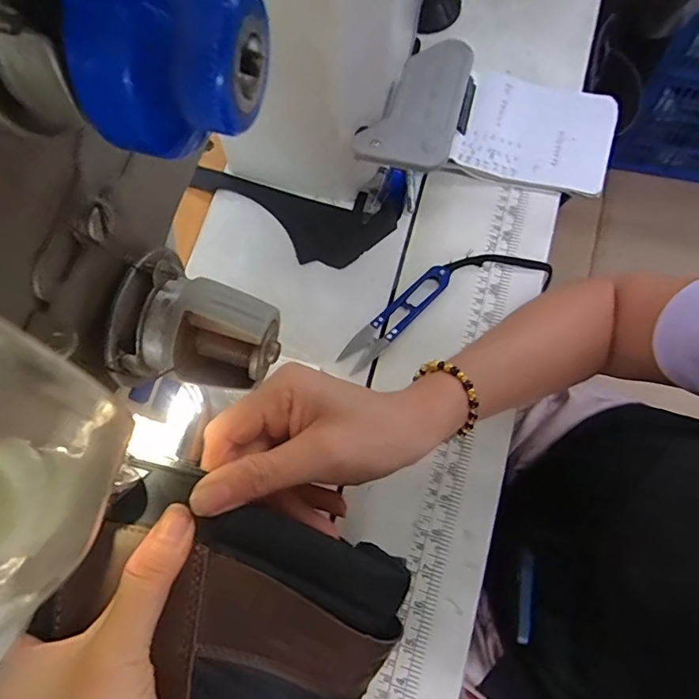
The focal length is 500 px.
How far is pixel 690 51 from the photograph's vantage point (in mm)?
1106

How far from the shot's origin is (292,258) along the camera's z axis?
449mm

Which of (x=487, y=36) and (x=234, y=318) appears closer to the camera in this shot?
(x=234, y=318)

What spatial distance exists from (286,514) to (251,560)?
0.090 feet

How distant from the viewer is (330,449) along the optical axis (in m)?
0.220

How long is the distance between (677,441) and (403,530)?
11.52 inches

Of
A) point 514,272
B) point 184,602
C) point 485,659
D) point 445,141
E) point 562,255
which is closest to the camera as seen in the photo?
point 184,602

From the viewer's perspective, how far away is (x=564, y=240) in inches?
60.81

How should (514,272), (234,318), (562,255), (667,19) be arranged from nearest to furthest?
1. (234,318)
2. (514,272)
3. (667,19)
4. (562,255)

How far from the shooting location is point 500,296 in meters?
0.428

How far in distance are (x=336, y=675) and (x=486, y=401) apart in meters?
0.189

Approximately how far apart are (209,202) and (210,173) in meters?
0.030

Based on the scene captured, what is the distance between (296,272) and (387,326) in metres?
0.093

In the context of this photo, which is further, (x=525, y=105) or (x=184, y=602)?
(x=525, y=105)

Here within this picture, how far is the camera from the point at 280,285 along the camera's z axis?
44.5cm

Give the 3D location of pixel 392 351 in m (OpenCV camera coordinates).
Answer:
(0.036, 0.002, 0.422)

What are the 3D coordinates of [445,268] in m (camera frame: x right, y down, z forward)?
(0.082, -0.069, 0.431)

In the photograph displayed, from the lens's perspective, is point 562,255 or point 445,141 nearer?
point 445,141

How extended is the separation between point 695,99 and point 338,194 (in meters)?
1.231

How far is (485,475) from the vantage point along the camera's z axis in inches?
15.19

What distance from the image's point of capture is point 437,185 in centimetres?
47.0

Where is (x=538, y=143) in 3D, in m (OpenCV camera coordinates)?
(0.174, -0.189, 0.462)

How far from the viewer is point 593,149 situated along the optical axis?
17.75 inches
